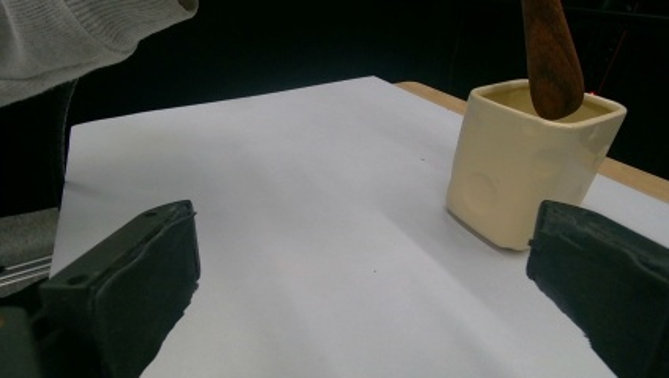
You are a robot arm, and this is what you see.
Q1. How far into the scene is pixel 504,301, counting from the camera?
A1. About 22.9 cm.

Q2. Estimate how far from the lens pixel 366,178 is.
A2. About 35.8 cm.

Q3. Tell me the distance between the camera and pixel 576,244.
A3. About 7.4 cm.

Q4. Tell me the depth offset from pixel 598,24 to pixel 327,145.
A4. About -63.9 cm.

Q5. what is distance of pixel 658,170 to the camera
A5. About 134.3 cm.

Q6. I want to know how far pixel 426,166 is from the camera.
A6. About 38.0 cm.

